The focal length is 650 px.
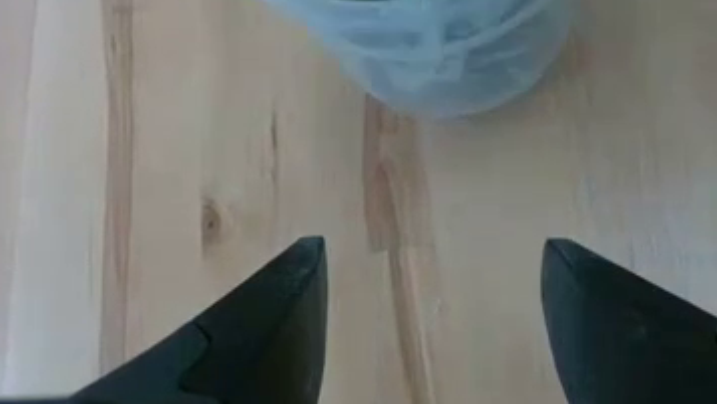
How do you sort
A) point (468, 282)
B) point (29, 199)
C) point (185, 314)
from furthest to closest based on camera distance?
1. point (29, 199)
2. point (185, 314)
3. point (468, 282)

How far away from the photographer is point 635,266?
0.197 metres

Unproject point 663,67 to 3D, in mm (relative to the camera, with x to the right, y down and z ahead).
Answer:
(100, -44, 208)

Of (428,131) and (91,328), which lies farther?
(91,328)

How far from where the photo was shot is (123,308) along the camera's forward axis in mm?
249

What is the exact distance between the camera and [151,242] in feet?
0.829

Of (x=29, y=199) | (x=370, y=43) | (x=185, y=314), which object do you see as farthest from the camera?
(x=29, y=199)

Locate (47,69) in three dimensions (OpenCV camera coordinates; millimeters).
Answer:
(-140, -60, 292)

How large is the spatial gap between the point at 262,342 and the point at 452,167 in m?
0.160

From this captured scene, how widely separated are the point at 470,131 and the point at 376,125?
3.5 cm

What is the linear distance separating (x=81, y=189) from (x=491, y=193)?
0.166m

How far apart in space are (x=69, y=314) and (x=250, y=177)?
88 millimetres

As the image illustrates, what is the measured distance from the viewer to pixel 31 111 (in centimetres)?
28.9

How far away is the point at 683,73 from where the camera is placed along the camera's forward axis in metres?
0.205

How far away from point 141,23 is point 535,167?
181 millimetres

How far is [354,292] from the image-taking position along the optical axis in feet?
0.731

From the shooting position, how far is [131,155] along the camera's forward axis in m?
0.266

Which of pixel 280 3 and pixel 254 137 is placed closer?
pixel 280 3

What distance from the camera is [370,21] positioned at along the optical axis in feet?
0.488

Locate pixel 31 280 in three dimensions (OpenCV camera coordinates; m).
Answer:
(-0.131, 0.031, 0.265)

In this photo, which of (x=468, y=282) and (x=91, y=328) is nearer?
(x=468, y=282)

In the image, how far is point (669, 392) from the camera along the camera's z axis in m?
0.069

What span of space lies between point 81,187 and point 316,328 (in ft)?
0.682
